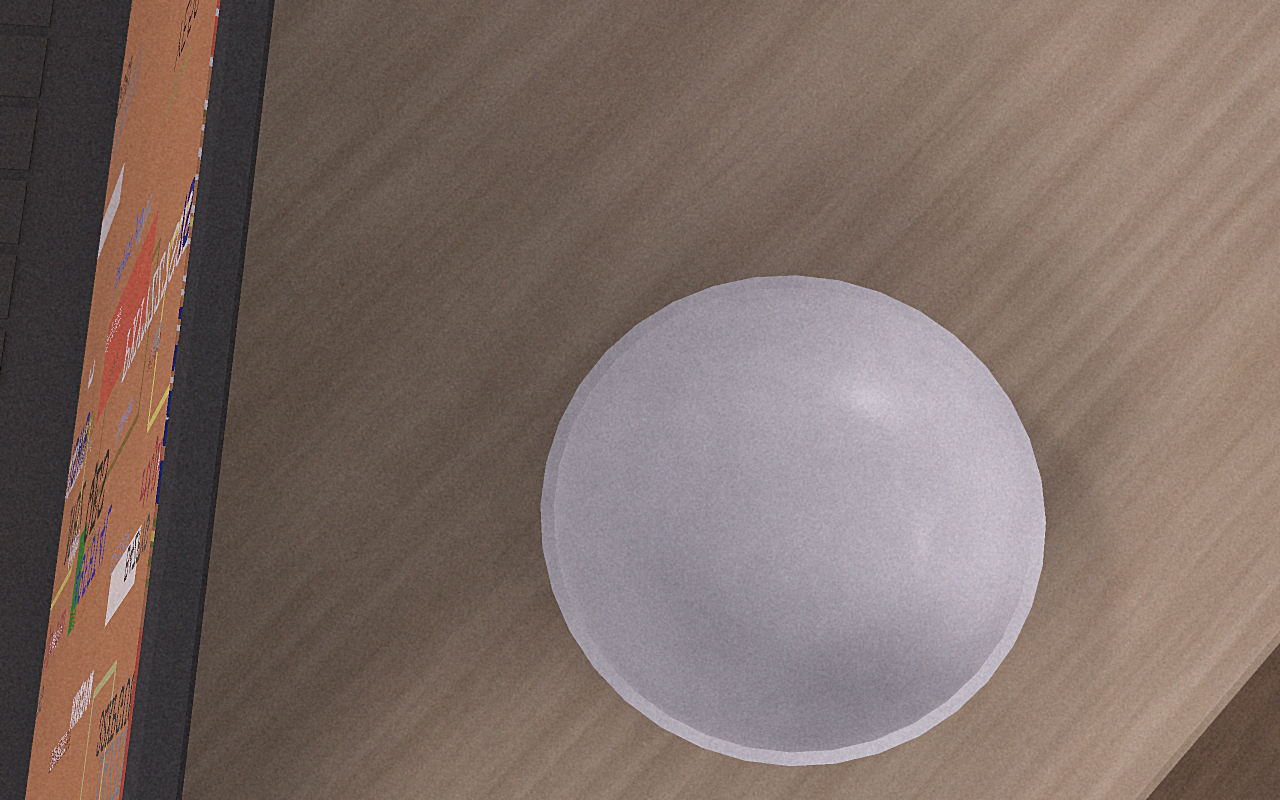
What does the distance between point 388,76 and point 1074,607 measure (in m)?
0.215

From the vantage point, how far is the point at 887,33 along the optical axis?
0.661 m

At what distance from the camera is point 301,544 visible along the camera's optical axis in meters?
0.620

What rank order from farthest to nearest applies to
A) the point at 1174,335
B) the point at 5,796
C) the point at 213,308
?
the point at 1174,335 → the point at 5,796 → the point at 213,308

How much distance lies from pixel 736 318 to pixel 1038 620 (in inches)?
3.99

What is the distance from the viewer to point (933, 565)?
614 mm

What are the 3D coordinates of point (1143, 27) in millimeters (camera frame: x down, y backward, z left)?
(-95, -663, -128)

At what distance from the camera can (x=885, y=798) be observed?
60.5 centimetres

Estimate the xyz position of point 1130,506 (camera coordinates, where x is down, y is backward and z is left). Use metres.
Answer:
(0.026, -0.626, -0.118)

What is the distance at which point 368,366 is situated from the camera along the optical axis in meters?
0.633

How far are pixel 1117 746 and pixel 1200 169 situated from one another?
14.8 centimetres

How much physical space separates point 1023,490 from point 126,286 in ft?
0.683

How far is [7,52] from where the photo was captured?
63.9 cm

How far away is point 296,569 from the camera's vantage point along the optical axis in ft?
2.027

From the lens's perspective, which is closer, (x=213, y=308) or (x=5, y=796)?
(x=213, y=308)

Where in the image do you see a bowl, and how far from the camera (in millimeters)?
(793, 520), 619 millimeters

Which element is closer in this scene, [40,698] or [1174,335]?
[40,698]

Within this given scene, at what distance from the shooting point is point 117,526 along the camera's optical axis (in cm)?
46.6
